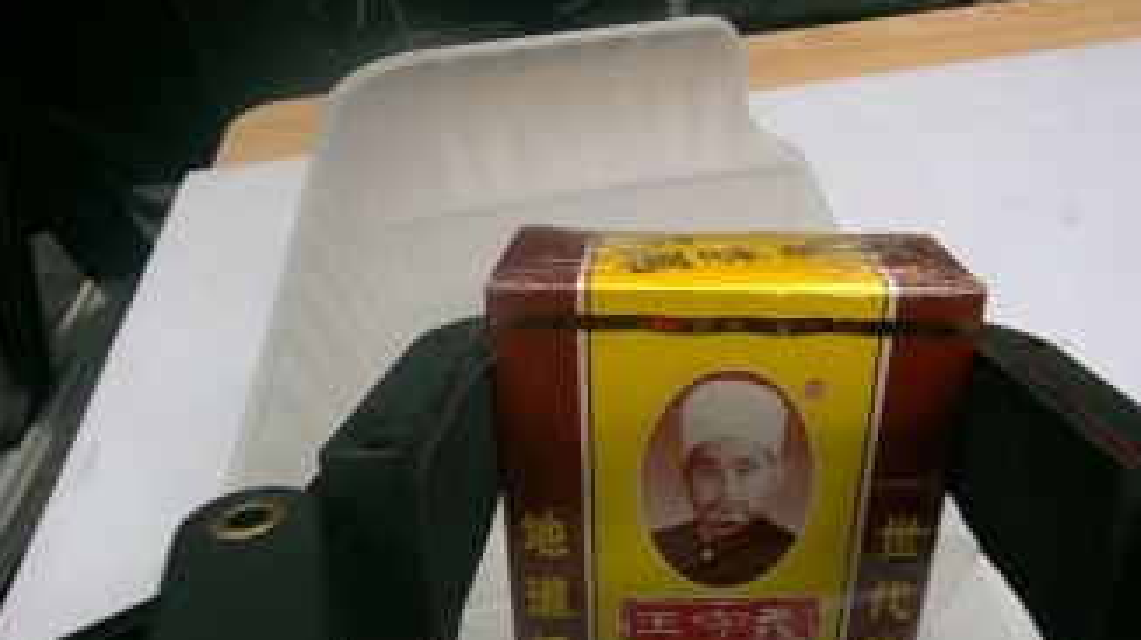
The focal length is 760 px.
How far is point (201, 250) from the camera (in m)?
0.321
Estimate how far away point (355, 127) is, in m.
0.222
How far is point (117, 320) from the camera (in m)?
1.218
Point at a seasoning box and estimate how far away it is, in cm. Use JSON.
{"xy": [736, 365], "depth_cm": 8.5}
